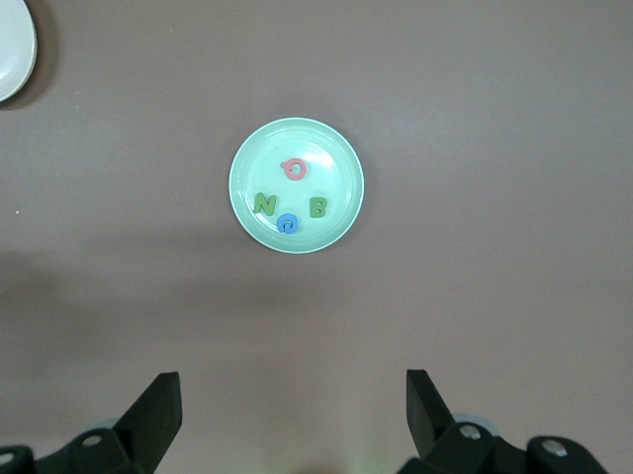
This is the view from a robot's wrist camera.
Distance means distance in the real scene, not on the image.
Now find how far the spot at (209, 422) is from the spot at (560, 173). Answer: 699 millimeters or so.
Nearer to camera: the spot at (209, 422), or the spot at (618, 164)? Answer: The nearer one is the spot at (618, 164).
How far away does the spot at (280, 69) sit from the point where this was shot? Answer: 558 millimeters.
What's the straight distance from the spot at (280, 69) over to the spot at (316, 209)? Answer: 213 millimeters or so.
Quick one: depth of the spot at (69, 387)? Answer: 655 millimeters.
Let me know the depth of the spot at (443, 387). Answer: I'd estimate 636 millimeters.
What's the distance from my viewpoint to the spot at (316, 209)? Answer: It's roughly 586 millimeters from the lens.
What depth does the camera see the spot at (560, 173) at? Answer: Estimated at 572 millimeters.
